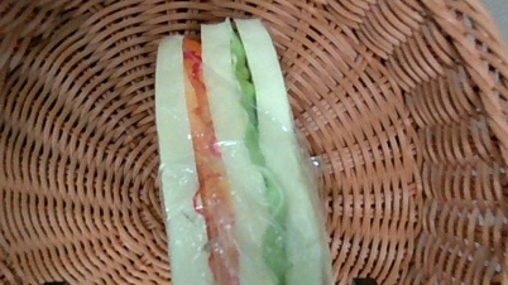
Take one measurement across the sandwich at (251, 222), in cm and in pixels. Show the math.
True size ≈ 5.1 cm
Edge pixels: (167, 230), (322, 216)
Size in the image = sqrt((322 - 167)^2 + (230 - 216)^2) = 156 px
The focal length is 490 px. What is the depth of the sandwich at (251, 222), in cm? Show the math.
Distance from the camera = focal length * true size / size in the image = 490 * 5.1 / 156 = 16.0 cm
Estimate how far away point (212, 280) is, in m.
0.150
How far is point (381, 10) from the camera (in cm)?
20.1
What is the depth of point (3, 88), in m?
0.237
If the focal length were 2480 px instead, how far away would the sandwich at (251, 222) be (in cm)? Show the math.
Distance from the camera = focal length * true size / size in the image = 2480 * 5.1 / 156 = 81.1 cm
